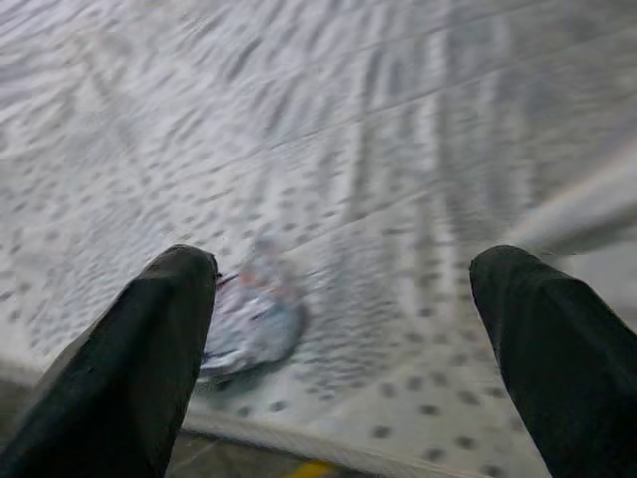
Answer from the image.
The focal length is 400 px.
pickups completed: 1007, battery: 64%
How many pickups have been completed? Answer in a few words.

1007 pickups

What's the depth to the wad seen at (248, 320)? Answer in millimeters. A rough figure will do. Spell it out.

Two hundred eighteen millimetres

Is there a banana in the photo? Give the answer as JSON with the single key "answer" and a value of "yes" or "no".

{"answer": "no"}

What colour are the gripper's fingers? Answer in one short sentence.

The gripper's fingers are black.

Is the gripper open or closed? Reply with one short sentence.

The gripper is open.

